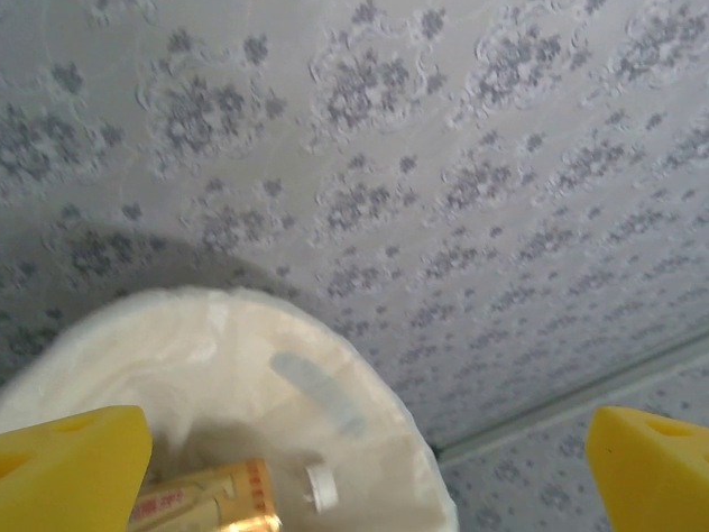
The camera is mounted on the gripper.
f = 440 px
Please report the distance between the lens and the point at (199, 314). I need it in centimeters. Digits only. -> 23.9
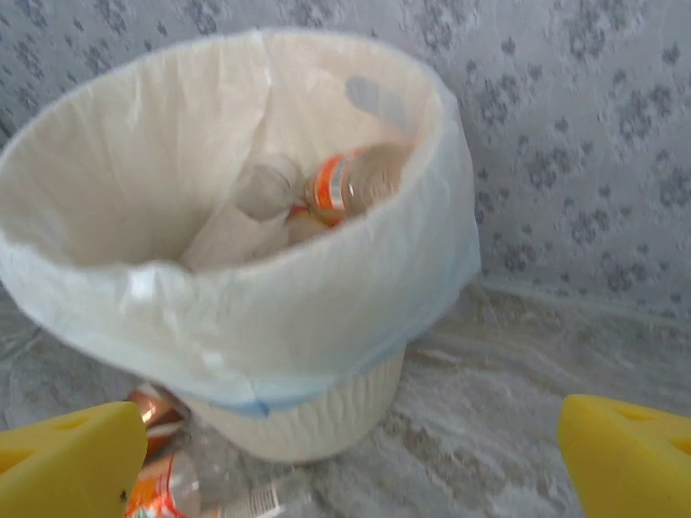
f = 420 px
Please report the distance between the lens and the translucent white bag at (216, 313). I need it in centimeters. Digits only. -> 16.7
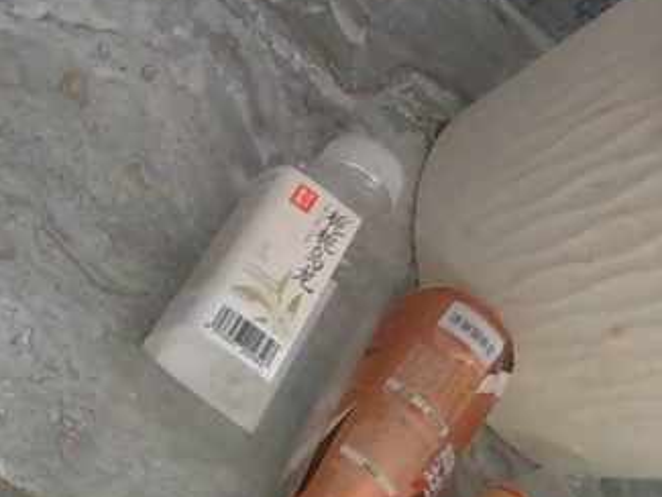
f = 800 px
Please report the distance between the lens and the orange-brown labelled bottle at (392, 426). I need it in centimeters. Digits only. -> 30.1
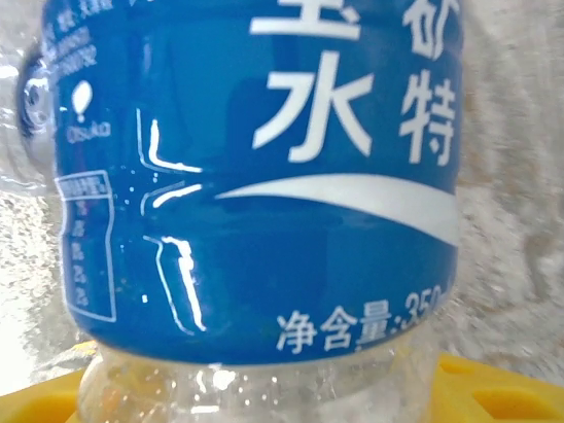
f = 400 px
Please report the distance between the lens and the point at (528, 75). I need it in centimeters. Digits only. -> 14.9
